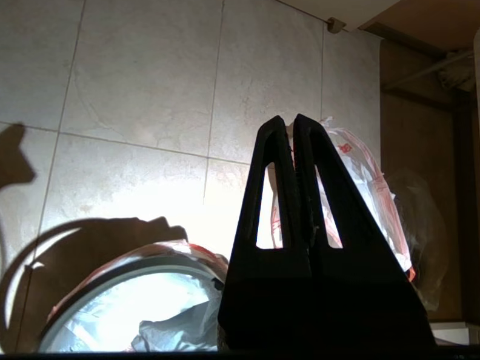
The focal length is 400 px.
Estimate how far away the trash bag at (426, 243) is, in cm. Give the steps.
Actual size ≈ 35.6 cm
Edges: (409, 170), (439, 299)
Size in the image = √((439 - 409)² + (299 - 170)²) = 132 px
Distance from the camera = focal length · actual size / size in the image = 400 · 35.6 / 132 = 107.9 cm
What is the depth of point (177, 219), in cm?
83.4
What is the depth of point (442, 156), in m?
1.260
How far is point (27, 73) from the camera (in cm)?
76.8
